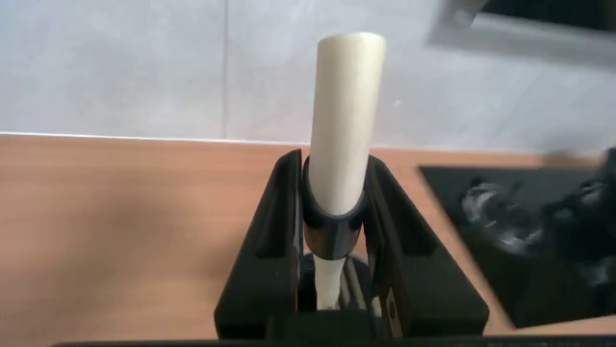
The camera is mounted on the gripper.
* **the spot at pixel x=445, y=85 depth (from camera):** 75.2 cm.
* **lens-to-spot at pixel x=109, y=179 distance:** 61.6 cm.
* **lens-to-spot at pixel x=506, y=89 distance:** 76.6 cm.
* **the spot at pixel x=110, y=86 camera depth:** 64.8 cm.
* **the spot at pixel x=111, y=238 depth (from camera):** 53.0 cm.
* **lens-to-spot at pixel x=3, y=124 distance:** 66.6 cm.
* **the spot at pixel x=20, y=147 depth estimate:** 62.1 cm.
